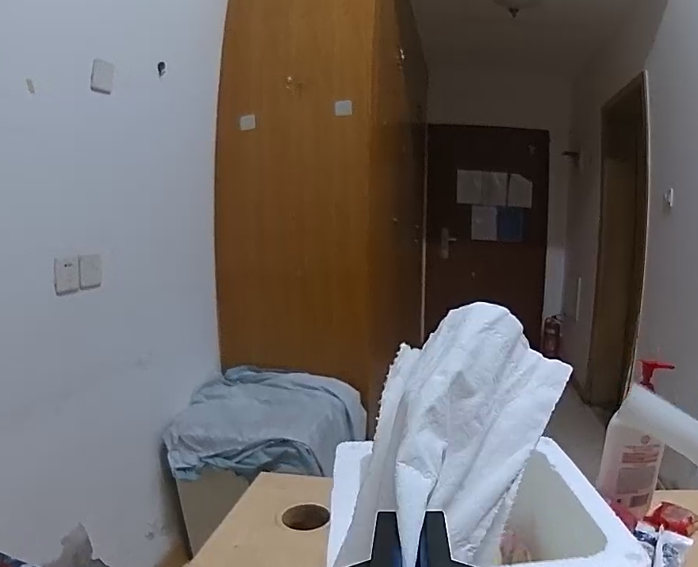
[INFO] camera depth of the spot at (270, 247) (m): 1.80
[INFO] distance from camera to the spot at (496, 36) (m): 3.14
[INFO] farther of the spot at (159, 86) and the spot at (211, 212): spot at (211, 212)
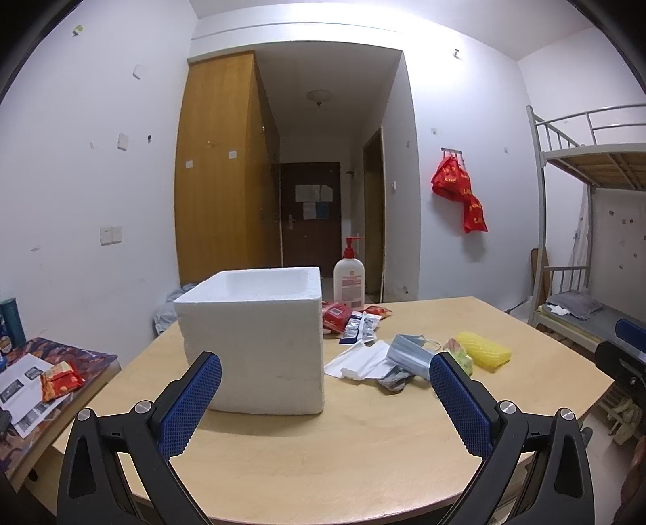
[INFO] camera depth of the spot at (339, 194) (m): 4.18
[INFO] distance from camera to the spot at (162, 276) (m): 1.47
[INFO] farther of the spot at (240, 422) and the spot at (501, 292): spot at (501, 292)
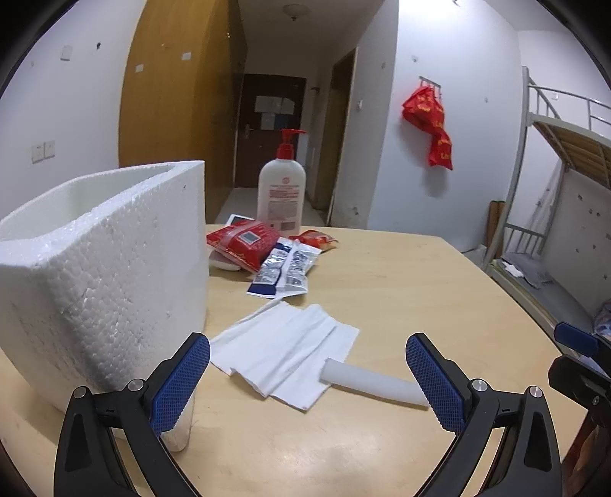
[INFO] camera depth of the spot at (314, 439) (m): 0.14
[INFO] distance from camera to the spot at (349, 261) (m): 0.39
[INFO] farther of the spot at (383, 321) and the spot at (380, 96): spot at (380, 96)
